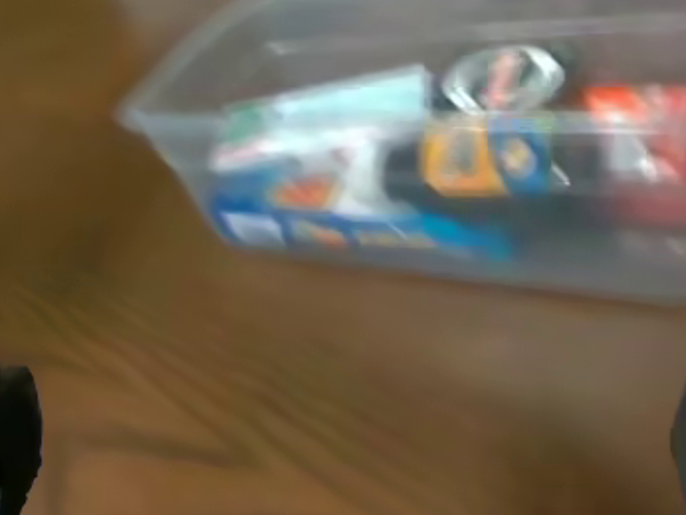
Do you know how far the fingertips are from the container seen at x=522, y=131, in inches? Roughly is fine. 6
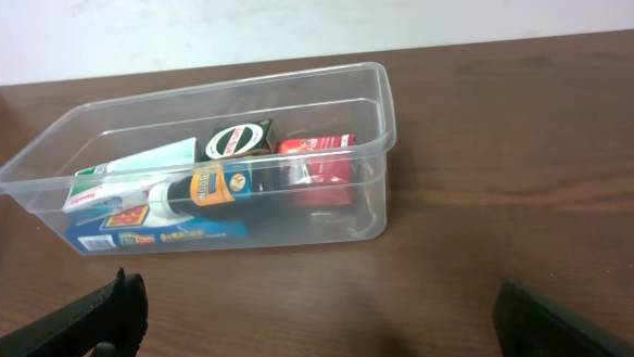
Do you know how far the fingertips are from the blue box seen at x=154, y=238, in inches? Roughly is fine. 10
